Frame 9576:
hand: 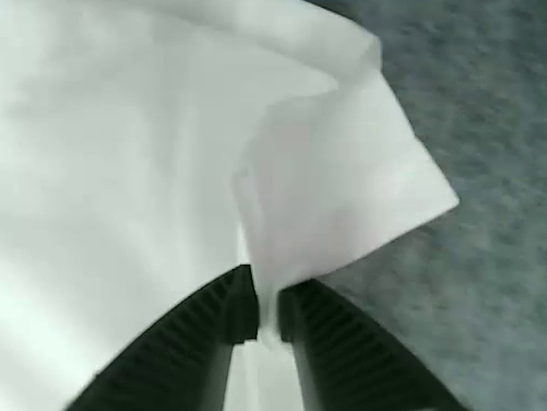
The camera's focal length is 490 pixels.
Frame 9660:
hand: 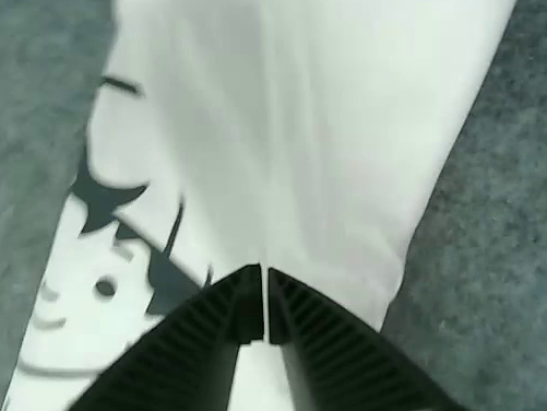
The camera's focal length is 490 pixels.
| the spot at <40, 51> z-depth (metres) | 0.207 |
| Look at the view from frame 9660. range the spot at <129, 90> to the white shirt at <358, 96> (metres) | 0.094 |
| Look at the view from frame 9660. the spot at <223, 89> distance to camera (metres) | 0.195 |
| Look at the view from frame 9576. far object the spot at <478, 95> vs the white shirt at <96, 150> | white shirt at <96, 150> |
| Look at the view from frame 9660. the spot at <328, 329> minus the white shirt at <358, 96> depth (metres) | -0.066 |
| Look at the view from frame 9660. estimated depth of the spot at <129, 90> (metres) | 0.203 |
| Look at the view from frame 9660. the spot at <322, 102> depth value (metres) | 0.178 |
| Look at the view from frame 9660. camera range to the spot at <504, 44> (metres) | 0.172 |
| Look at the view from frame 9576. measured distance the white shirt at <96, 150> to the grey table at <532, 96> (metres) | 0.133 |
